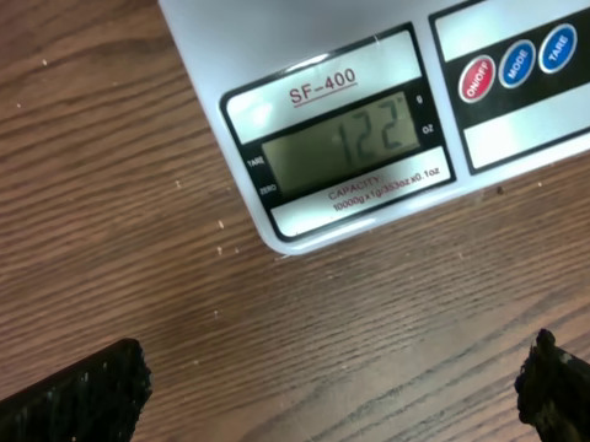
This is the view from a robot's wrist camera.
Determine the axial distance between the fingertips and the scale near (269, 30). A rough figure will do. 3 in from the fingertips.
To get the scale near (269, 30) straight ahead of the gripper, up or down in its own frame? You'd move up.
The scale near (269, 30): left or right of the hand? For the scale near (269, 30), it's left.
